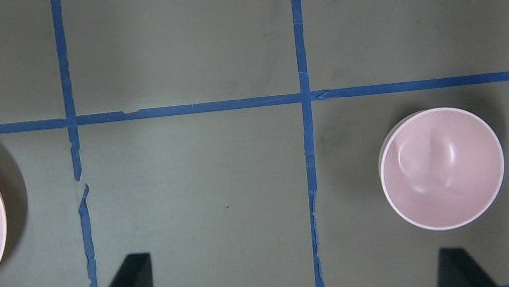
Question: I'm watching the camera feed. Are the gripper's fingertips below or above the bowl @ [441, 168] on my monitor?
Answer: below

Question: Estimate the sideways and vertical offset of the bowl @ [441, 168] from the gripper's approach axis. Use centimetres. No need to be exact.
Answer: 18 centimetres right and 6 centimetres down

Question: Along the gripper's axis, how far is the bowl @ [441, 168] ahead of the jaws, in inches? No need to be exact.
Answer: 13 inches

